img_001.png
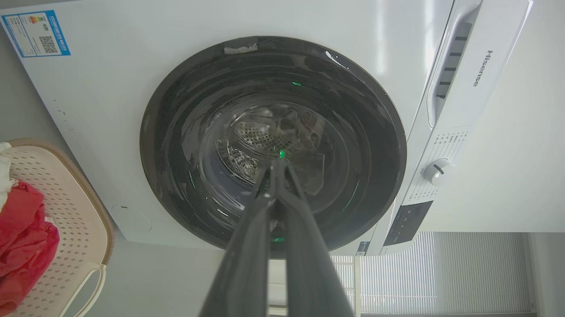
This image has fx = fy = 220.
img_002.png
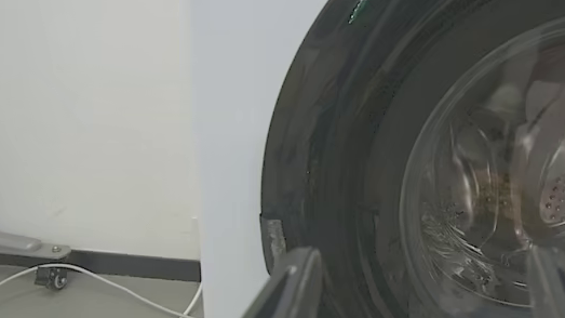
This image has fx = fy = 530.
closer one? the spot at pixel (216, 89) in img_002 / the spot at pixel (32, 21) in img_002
The spot at pixel (216, 89) in img_002.
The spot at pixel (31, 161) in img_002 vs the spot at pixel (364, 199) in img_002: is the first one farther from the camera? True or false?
True.
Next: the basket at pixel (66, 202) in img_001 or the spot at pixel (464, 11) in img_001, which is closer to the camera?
The spot at pixel (464, 11) in img_001.
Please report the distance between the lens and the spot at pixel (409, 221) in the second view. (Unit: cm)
43.5 centimetres.
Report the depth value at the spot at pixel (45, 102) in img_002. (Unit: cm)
123.4 centimetres.
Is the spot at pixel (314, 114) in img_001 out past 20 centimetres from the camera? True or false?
True.
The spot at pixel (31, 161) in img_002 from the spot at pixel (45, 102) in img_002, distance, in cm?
14.8 centimetres.
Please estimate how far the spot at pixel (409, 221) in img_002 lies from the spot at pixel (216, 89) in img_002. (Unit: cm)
17.9 centimetres.
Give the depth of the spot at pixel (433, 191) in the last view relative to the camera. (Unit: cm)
43.4 centimetres.
